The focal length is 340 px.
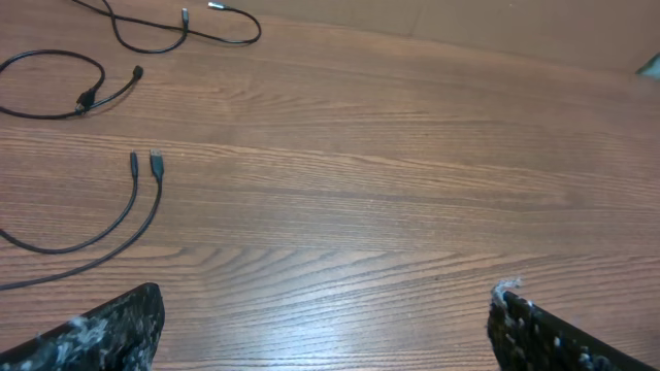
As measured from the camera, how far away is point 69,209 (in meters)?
0.386

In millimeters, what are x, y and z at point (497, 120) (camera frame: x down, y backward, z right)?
(-131, -661, 330)

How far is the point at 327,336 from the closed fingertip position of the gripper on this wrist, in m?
0.303

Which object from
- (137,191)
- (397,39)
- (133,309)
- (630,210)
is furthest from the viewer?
(397,39)

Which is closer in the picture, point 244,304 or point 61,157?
point 244,304

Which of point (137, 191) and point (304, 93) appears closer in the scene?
point (137, 191)

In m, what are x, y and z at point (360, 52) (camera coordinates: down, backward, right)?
(-0.279, -0.696, 0.061)

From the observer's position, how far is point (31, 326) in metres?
0.317

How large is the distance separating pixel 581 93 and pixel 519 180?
0.411 meters

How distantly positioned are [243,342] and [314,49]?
54.3cm

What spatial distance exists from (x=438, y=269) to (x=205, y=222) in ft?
1.005

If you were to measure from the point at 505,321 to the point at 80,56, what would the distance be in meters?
0.666

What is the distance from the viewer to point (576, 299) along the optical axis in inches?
18.21

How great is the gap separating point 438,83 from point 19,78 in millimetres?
705

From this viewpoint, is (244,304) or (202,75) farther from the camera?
(202,75)

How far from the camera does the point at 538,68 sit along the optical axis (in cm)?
82.0

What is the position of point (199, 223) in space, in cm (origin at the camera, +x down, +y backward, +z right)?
(4.6, -41.0, -16.1)

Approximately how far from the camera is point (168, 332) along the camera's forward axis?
1.108 feet

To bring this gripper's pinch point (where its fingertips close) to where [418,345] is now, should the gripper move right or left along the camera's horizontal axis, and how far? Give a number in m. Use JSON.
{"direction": "right", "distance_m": 0.101}

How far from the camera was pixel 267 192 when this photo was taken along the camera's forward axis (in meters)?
0.455

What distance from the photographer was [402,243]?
1.491ft

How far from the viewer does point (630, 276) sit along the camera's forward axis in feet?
1.658

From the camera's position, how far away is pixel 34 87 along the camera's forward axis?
1.555ft

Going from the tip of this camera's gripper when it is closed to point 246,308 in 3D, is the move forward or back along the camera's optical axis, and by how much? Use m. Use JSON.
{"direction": "forward", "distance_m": 0.271}

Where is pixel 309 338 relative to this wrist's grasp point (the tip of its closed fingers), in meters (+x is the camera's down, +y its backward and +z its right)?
(0.132, -0.267, -0.022)

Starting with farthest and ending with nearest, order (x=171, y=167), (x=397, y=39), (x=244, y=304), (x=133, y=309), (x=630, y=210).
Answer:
(x=397, y=39)
(x=630, y=210)
(x=171, y=167)
(x=244, y=304)
(x=133, y=309)

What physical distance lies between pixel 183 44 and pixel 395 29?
45.8 cm
